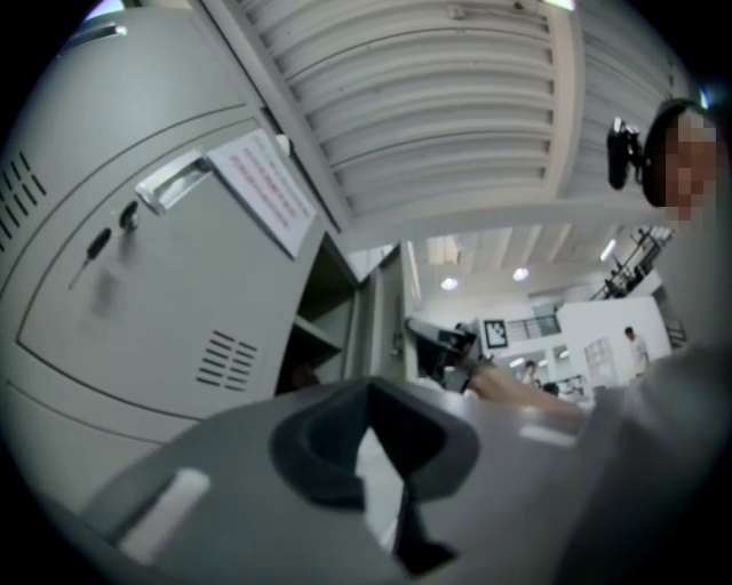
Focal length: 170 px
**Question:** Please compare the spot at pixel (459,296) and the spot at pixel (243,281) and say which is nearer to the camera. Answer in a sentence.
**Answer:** Between the spot at pixel (459,296) and the spot at pixel (243,281), the one more in the foreground is the spot at pixel (243,281).

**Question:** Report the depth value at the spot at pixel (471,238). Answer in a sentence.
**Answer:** From the look of it, the spot at pixel (471,238) is 442.3 centimetres from the camera.

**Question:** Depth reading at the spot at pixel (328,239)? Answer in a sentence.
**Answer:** The spot at pixel (328,239) has a depth from the camera of 44.5 centimetres.

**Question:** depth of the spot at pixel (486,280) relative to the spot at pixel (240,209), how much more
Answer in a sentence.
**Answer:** The spot at pixel (486,280) is more remote from the camera than the spot at pixel (240,209) by 547.1 centimetres.

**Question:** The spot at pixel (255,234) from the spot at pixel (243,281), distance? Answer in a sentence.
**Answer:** Going straight from the spot at pixel (255,234) to the spot at pixel (243,281) covers 7.5 centimetres.

